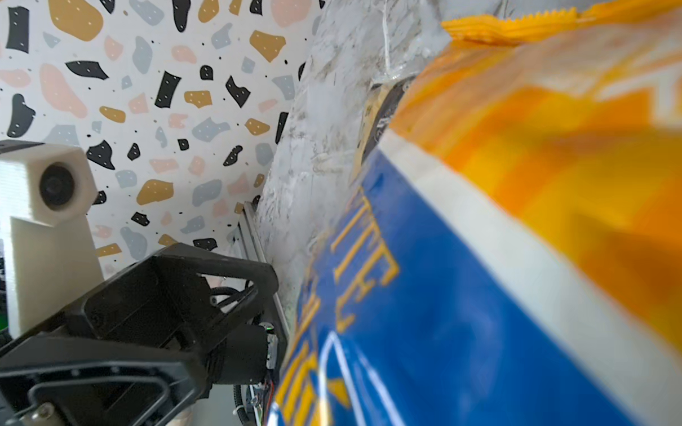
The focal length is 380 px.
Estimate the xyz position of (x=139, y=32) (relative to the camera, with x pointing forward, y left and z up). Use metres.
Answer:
(0.542, 0.287, 0.239)

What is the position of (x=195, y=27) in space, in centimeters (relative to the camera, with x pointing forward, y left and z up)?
(56.2, 21.4, 25.5)

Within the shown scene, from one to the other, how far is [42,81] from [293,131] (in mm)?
352

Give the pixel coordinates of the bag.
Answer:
[564,299]

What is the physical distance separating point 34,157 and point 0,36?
0.49 metres

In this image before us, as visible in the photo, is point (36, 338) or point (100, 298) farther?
point (100, 298)

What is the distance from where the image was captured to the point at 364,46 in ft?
1.35

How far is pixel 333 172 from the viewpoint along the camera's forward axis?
0.42m

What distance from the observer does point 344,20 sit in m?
0.47

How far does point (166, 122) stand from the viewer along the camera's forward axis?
0.60 metres

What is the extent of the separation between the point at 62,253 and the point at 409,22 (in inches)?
12.26

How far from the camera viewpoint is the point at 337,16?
0.49 m

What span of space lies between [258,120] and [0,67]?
13.69 inches

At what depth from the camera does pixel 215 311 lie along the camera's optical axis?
0.24m

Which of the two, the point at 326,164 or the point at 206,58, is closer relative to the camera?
the point at 326,164

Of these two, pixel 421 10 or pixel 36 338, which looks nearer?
pixel 36 338

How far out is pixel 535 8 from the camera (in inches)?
9.05

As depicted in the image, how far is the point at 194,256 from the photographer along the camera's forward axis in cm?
21.8
